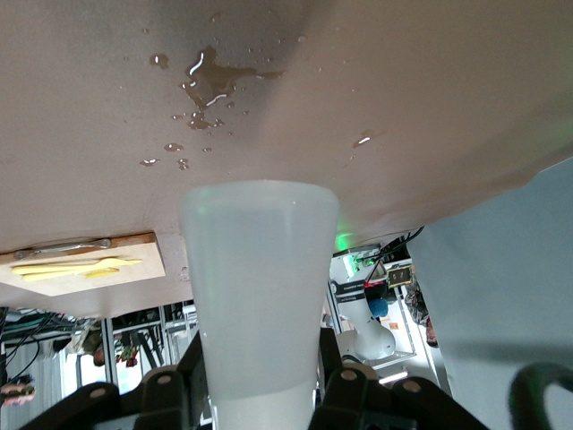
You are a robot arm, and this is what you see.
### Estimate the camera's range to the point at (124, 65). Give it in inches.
8.0 inches

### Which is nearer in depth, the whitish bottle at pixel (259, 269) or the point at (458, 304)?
The whitish bottle at pixel (259, 269)

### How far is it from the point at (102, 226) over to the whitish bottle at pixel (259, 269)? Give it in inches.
15.9 inches

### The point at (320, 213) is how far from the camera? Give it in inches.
5.2 inches

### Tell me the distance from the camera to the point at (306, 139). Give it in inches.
13.7 inches

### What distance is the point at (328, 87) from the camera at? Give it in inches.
10.7 inches

